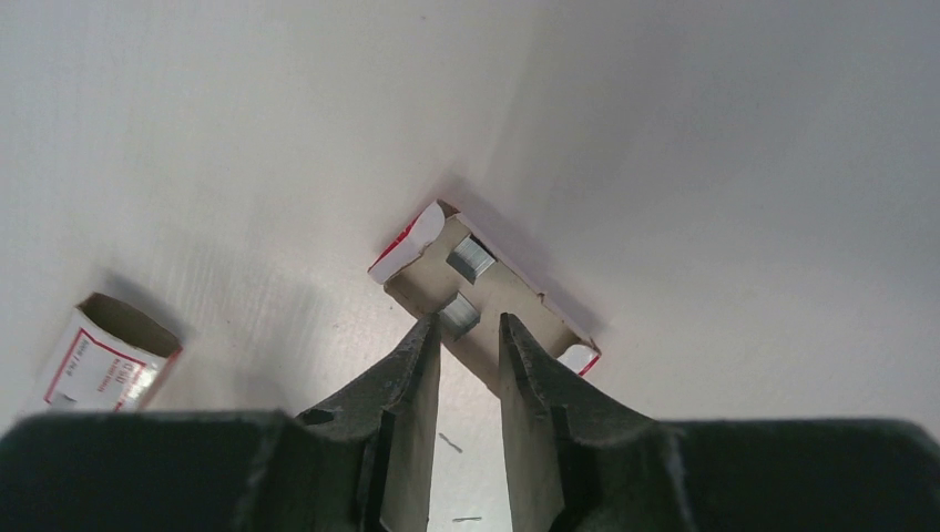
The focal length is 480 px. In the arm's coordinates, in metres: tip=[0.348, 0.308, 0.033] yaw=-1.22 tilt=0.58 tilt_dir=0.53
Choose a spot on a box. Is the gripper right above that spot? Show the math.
Box: pixel (105, 360)
Spot straight below the gripper: (475, 295)
Offset right in the image ≈ -0.138 m
Offset up in the image ≈ -0.025 m
Image right, in the arm's axes = (cos(yaw), sin(yaw)) = (cos(-1.22), sin(-1.22)) = (0.344, -0.939)
Image up, in the arm's axes = (-sin(yaw), cos(yaw)) = (0.939, 0.344)
Move = offset right · image right + offset up · image up = -0.138 · (0.344, -0.939) + (-0.025) · (0.939, 0.344) = (-0.071, 0.121) m
New position = tip + move = (0.348, 0.308) + (-0.071, 0.121) = (0.277, 0.429) m
Length of the move = √((-0.071)² + 0.121²) = 0.140 m
Lined up (within 0.02 m)? 0.140 ≥ 0.02, so no
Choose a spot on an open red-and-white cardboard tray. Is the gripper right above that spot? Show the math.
Open red-and-white cardboard tray: pixel (521, 297)
Spot straight below the gripper: (475, 295)
Offset right in the image ≈ 0.016 m
Offset up in the image ≈ 0.000 m
Image right, in the arm's axes = (cos(yaw), sin(yaw)) = (cos(-1.22), sin(-1.22)) = (0.344, -0.939)
Image up, in the arm's axes = (-sin(yaw), cos(yaw)) = (0.939, 0.344)
Move = offset right · image right + offset up · image up = 0.016 · (0.344, -0.939) + 0.000 · (0.939, 0.344) = (0.006, -0.015) m
New position = tip + move = (0.348, 0.308) + (0.006, -0.015) = (0.354, 0.293) m
Length of the move = √(0.006² + (-0.015)²) = 0.016 m
Lined up (within 0.02 m)? 0.016 < 0.02, so yes
